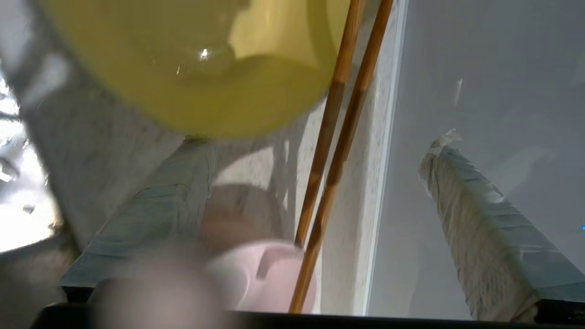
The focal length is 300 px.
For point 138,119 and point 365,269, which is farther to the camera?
point 365,269

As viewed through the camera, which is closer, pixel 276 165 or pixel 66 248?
pixel 66 248

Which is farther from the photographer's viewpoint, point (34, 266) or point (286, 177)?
point (286, 177)

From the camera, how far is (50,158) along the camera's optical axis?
0.13 meters

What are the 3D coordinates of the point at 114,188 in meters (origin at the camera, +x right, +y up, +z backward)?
(-0.089, -0.011, -0.146)

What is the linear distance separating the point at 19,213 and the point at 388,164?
0.693 ft

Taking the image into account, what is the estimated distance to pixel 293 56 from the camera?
0.15 meters

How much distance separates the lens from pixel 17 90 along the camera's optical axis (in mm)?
113

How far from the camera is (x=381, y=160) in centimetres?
21.4

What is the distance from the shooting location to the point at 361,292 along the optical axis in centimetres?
25.9

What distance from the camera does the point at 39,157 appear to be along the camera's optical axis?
4.92 inches

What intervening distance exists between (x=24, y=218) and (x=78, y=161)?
33 mm

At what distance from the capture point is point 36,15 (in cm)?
10.9

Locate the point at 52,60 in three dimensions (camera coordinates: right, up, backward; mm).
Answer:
(-95, 42, -116)

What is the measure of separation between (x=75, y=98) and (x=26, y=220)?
59mm

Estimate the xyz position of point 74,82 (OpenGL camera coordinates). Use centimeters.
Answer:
(-9.1, 3.5, -12.2)

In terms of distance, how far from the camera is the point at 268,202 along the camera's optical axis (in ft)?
0.68

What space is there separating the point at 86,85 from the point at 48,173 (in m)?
0.04

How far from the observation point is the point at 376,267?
0.818 ft

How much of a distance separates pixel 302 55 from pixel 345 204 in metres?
0.12
